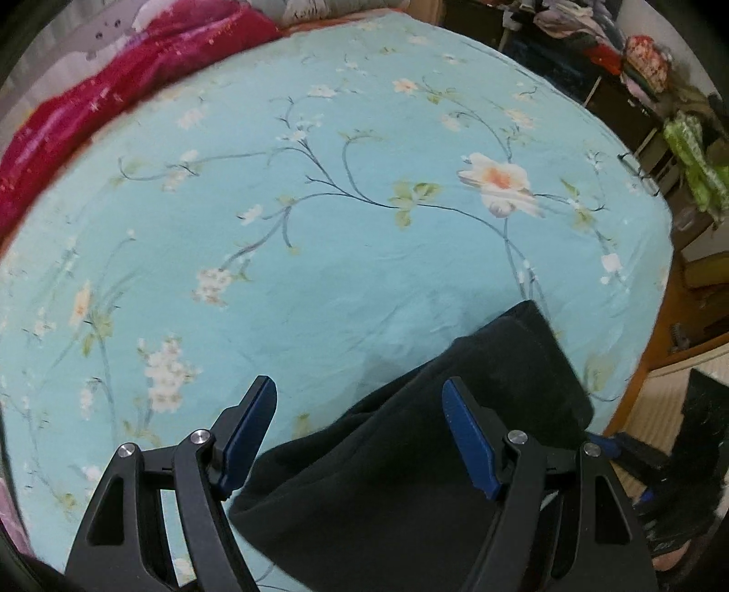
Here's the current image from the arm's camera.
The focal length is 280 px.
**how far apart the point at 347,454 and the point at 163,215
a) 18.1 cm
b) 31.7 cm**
b

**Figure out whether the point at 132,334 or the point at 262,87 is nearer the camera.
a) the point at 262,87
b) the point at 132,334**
b

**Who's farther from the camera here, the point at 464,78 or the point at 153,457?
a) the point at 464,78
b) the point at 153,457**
a

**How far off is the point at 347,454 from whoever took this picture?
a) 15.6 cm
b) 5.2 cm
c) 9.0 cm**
a

